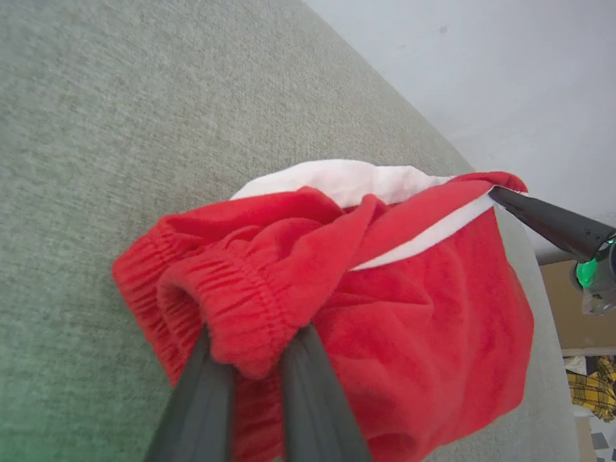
In this image, the depth of the gathered red waistband @ 238,307 is roughly 7.2cm.
The distance from the camera to the pale wall @ 502,65 comes out to 46.4cm.
The direct distance between the gathered red waistband @ 238,307 and the pale wall @ 502,65 works out to 54.8cm.
